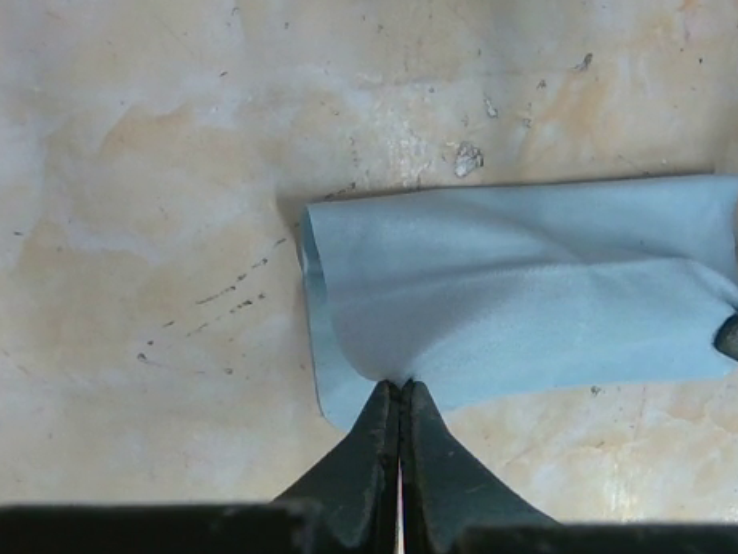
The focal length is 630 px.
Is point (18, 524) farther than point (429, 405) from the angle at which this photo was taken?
No

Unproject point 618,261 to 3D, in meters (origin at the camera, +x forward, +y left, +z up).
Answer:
(0.170, -0.069, 0.004)

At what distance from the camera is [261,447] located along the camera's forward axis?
16.8 cm

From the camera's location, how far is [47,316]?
0.145m

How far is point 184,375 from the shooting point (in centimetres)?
15.8

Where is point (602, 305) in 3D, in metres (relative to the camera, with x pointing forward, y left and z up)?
(0.165, -0.063, -0.008)

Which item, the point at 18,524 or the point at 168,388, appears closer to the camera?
the point at 18,524

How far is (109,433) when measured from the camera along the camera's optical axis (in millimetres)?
155

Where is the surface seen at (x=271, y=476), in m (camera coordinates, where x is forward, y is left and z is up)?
(0.171, 0.027, -0.055)

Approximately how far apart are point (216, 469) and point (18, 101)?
0.099 m

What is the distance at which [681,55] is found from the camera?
0.183m

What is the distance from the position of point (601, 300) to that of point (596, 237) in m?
0.022

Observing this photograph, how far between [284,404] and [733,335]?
0.133m

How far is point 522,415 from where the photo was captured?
0.637 feet

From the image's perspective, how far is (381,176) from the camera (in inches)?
6.39

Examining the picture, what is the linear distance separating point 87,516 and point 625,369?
0.170 meters

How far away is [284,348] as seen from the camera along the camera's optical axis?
6.47 inches

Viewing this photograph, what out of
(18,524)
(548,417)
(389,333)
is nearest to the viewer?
(18,524)

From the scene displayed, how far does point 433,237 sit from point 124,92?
3.02 inches

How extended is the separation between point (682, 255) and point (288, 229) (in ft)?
0.387

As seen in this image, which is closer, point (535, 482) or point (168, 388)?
point (168, 388)

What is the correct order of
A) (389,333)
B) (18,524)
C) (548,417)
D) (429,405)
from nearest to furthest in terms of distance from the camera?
(18,524) → (429,405) → (389,333) → (548,417)

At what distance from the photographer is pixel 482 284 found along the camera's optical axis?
154 mm
